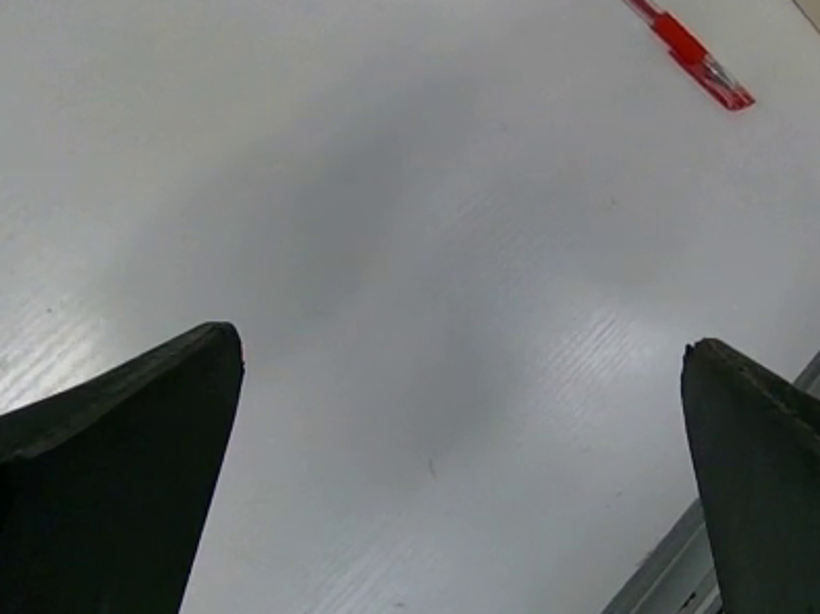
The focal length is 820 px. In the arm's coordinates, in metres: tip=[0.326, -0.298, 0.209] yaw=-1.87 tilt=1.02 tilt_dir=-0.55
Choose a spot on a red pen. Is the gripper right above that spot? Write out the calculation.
Red pen: pixel (690, 54)
Spot straight below the gripper: (300, 338)
Gap right in the image ~ 0.179 m
Gap up in the image ~ 0.137 m
Image right, in the arm's axes = (cos(yaw), sin(yaw)) = (cos(-1.87), sin(-1.87)) = (-0.295, -0.956)
Image up, in the arm's axes = (-sin(yaw), cos(yaw)) = (0.956, -0.295)
Move = gap right * image right + gap up * image up = 0.179 * (-0.295, -0.956) + 0.137 * (0.956, -0.295) = (0.078, -0.212) m
Goal = tip + move = (0.326, -0.298) + (0.078, -0.212) = (0.404, -0.510) m
Length of the move = sqrt(0.078**2 + (-0.212)**2) = 0.226 m
Lined up (within 0.02 m)? 0.226 >= 0.02, so no
